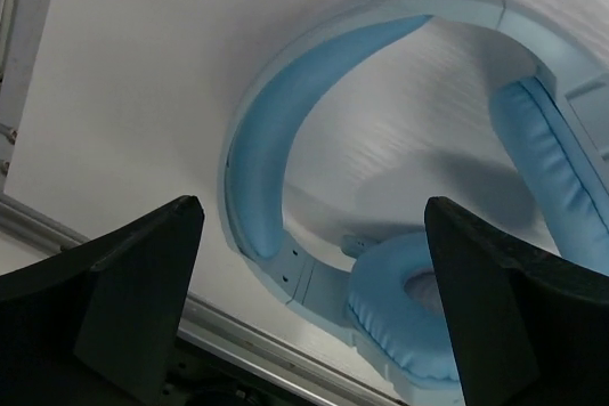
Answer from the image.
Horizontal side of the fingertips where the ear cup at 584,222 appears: right
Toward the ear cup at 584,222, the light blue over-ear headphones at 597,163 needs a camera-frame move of 3 millimeters to the left, 20 millimeters down and 1 millimeter forward.
